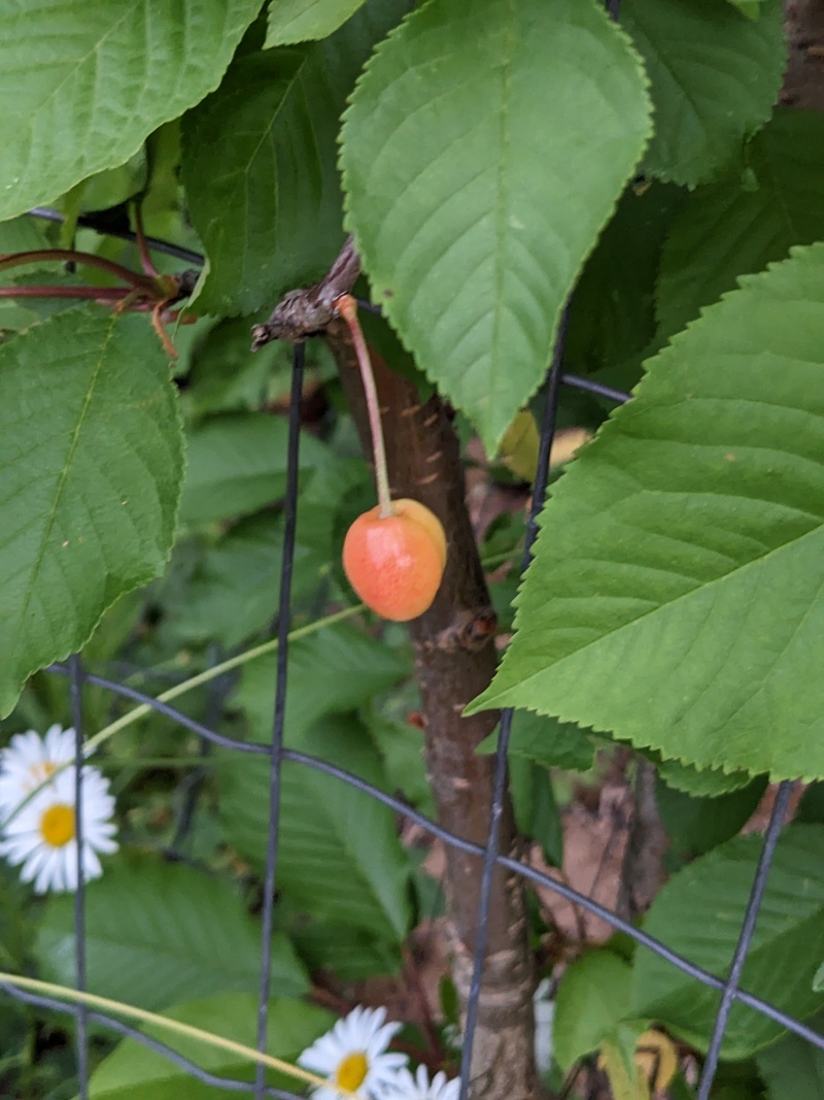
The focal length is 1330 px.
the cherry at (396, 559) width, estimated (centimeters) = 1.8
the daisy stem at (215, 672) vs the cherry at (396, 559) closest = cherry
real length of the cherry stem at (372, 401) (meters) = 0.037
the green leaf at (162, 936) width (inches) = 1.9
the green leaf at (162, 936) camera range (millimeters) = 434
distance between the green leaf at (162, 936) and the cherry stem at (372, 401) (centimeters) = 27.1
